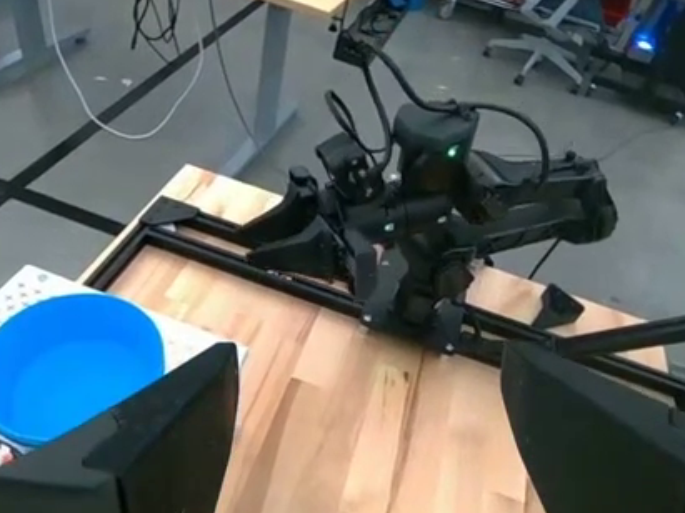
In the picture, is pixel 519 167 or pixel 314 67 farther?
pixel 314 67

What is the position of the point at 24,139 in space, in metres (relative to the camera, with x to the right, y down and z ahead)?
(-1.336, -0.493, 2.225)

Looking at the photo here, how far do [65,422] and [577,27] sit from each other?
4049 millimetres

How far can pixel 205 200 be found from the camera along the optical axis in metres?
0.80

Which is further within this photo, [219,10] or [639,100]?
[639,100]

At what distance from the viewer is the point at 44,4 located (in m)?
2.52

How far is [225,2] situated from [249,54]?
639 millimetres

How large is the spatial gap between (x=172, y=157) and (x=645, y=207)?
2367mm

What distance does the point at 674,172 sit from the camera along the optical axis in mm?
3184

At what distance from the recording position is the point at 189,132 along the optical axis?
2.49 meters

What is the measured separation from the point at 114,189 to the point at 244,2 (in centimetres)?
202.2

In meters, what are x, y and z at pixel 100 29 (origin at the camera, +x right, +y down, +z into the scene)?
(-1.373, -1.289, 3.046)

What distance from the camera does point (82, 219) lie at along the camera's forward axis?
196.1 centimetres

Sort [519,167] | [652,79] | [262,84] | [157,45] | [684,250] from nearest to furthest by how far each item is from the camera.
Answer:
[519,167] → [262,84] → [684,250] → [157,45] → [652,79]

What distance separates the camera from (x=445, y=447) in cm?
59.0

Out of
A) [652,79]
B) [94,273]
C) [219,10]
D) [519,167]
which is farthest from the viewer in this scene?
[652,79]

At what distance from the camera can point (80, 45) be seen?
2.86 meters

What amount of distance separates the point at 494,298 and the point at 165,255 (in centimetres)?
45.8

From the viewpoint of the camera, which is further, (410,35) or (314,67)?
(410,35)

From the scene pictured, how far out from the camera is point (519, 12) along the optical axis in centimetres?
382.4

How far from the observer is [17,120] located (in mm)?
2308

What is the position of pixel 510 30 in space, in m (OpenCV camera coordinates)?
(1.260, -1.695, 4.139)

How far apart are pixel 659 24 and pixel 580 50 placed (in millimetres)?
508
